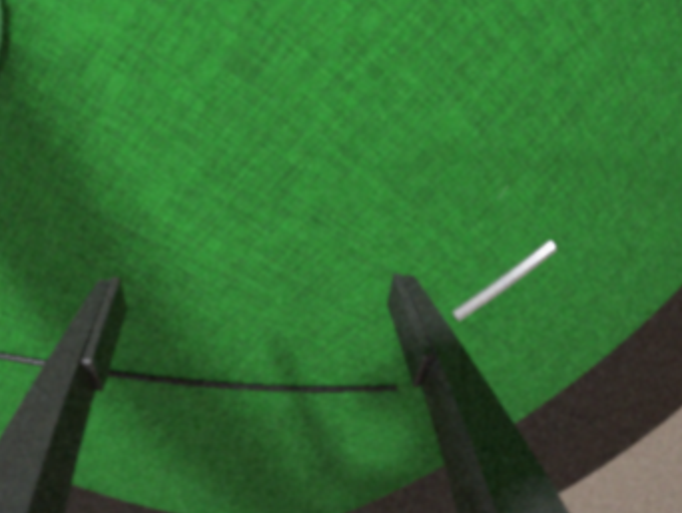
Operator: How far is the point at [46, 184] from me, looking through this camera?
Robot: ~17.4 cm
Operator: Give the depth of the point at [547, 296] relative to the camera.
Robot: ~30.0 cm
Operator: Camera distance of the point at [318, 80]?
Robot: ~17.2 cm
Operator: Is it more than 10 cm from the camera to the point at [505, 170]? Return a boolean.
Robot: true
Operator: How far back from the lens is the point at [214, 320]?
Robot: ~24.8 cm
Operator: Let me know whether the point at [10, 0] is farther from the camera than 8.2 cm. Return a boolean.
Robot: true
